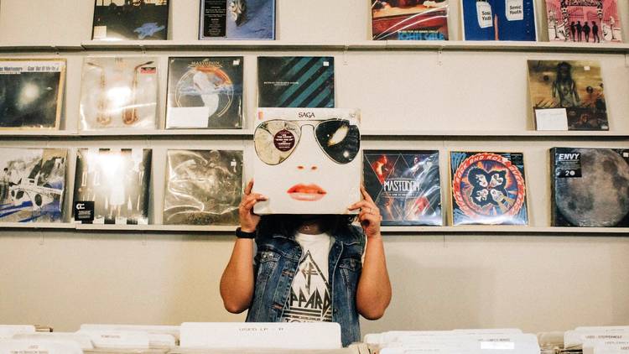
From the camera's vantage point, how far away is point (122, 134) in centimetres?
186

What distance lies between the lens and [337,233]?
4.40 ft

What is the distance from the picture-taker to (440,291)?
1.87m

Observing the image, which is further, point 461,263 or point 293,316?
point 461,263

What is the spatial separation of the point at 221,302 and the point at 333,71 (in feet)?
4.02

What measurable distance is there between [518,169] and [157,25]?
6.23ft

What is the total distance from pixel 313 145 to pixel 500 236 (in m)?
1.17

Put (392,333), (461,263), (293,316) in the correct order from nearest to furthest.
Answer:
(392,333), (293,316), (461,263)

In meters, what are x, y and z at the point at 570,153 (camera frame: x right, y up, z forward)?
(1.22, 0.11, 1.88)

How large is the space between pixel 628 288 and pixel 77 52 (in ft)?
9.61

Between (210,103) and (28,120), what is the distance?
0.90m

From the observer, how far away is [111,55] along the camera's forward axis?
197 centimetres

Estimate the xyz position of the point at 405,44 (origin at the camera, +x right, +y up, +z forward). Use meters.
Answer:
(0.44, 0.63, 1.90)

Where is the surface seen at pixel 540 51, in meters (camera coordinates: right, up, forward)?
(1.13, 0.63, 1.98)

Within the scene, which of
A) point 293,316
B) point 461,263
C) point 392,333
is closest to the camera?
point 392,333

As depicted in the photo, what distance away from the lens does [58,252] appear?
1.91m

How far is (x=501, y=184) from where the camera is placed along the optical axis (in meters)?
1.87

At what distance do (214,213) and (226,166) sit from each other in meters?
0.23

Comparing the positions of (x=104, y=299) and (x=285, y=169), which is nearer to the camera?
(x=285, y=169)

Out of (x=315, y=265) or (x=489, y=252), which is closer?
(x=315, y=265)

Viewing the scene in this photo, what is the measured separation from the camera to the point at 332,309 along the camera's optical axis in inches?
49.1

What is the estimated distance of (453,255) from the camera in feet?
6.15

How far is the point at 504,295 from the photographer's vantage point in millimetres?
1854
